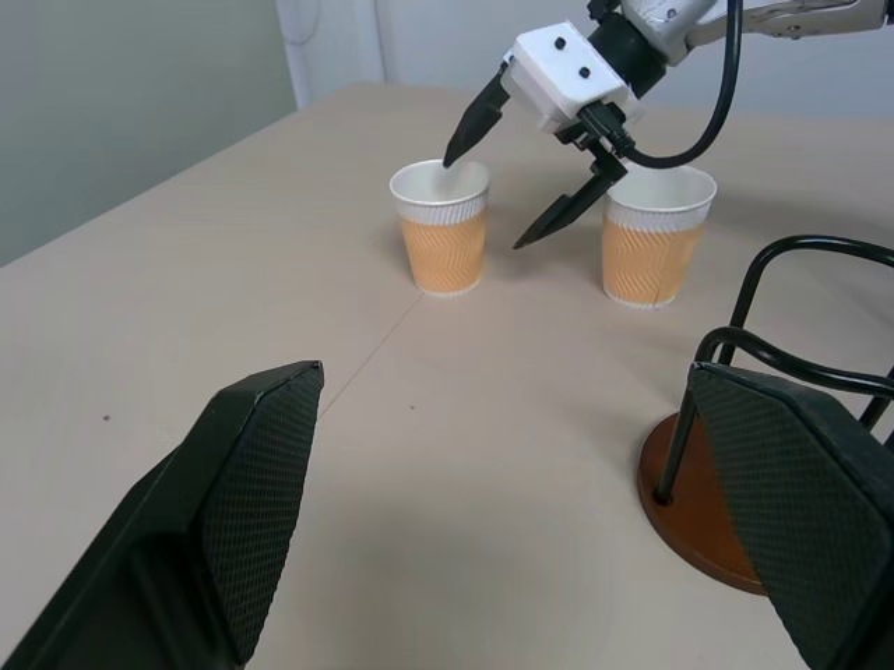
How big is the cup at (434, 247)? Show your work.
Real span: about 9.3 cm
Edge pixels: (431, 293), (441, 165)
Apparent span = sqrt((441 - 431)^2 + (293 - 165)^2) = 128 px
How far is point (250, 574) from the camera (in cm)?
7.1
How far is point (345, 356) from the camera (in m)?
0.378
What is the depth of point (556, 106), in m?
0.281
